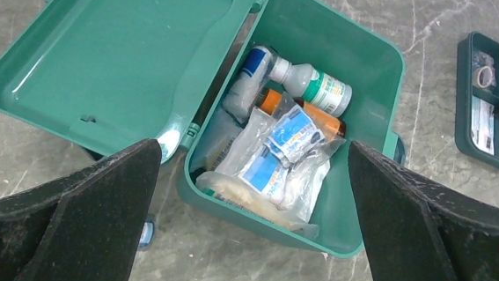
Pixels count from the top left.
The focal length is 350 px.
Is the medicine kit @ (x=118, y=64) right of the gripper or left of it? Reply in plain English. Compared with the jaws, the medicine kit @ (x=118, y=64) is off to the left.
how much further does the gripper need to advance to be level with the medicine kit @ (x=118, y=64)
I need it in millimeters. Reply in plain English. In the gripper's forward direction, the gap from the tips to the medicine kit @ (x=118, y=64) measures 135 millimeters.
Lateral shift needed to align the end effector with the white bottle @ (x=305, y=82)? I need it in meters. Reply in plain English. I need to move sideways to line up with the white bottle @ (x=305, y=82), and the move is 0.041 meters to the right.
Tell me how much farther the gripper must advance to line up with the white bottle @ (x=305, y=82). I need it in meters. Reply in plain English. The along-axis distance from the fingertips to the white bottle @ (x=305, y=82) works out to 0.197 meters.
